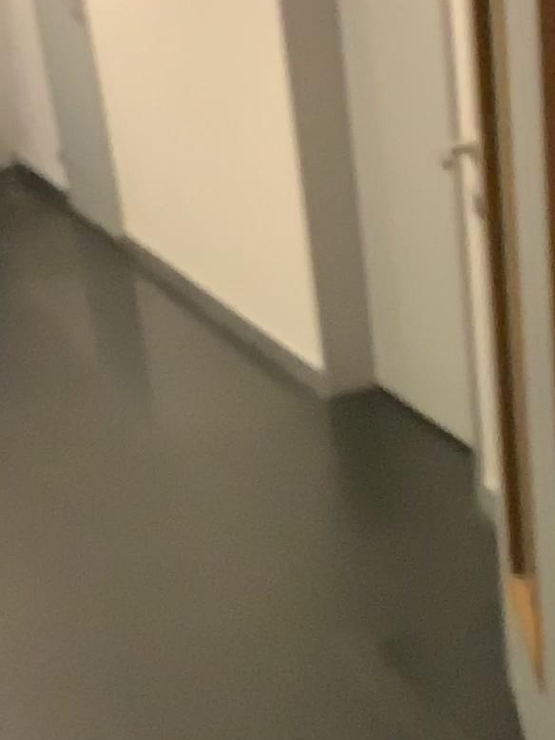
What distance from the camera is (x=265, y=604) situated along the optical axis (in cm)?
325

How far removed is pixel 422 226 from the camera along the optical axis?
4.03 meters

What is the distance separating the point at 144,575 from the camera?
346 centimetres

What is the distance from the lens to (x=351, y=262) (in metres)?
4.40

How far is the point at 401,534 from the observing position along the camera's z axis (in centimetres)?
352

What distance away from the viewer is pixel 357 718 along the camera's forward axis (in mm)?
2770

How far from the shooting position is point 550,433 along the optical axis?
1.83 metres
